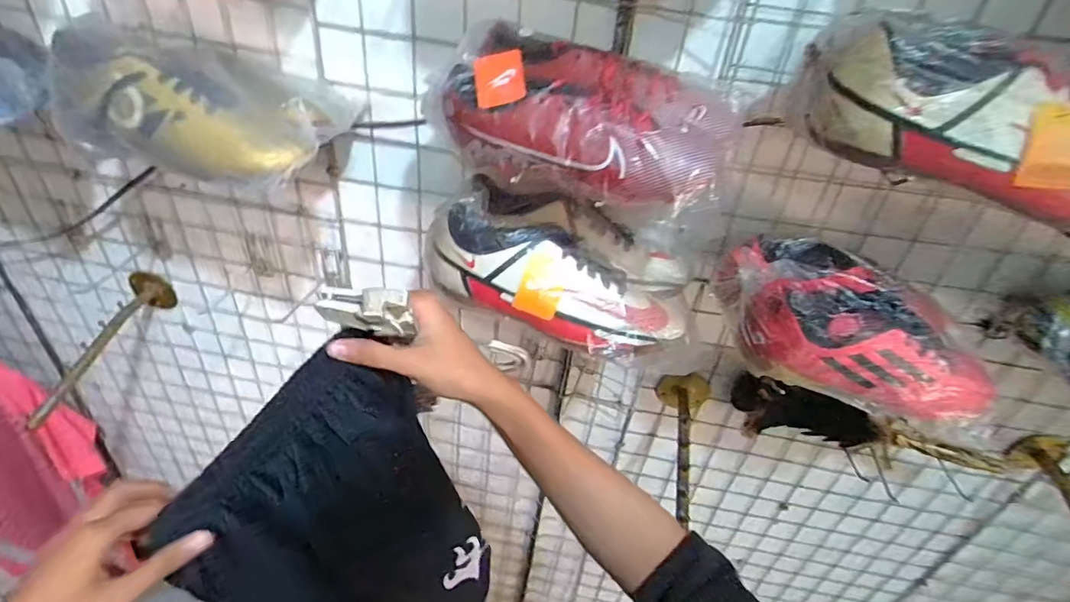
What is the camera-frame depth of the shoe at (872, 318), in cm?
51.0
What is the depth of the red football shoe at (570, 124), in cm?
45.7
